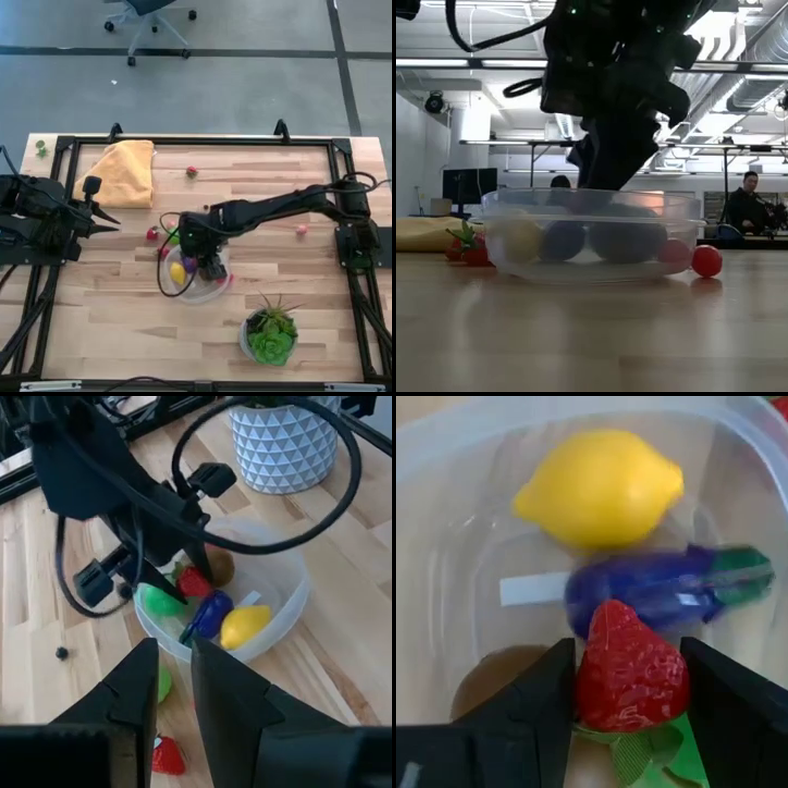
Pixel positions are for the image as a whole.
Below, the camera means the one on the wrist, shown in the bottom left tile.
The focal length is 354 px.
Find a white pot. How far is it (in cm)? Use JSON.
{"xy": [283, 442], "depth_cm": 41.5}
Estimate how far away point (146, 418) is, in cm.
67.6
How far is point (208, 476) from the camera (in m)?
0.275
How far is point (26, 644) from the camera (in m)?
0.476
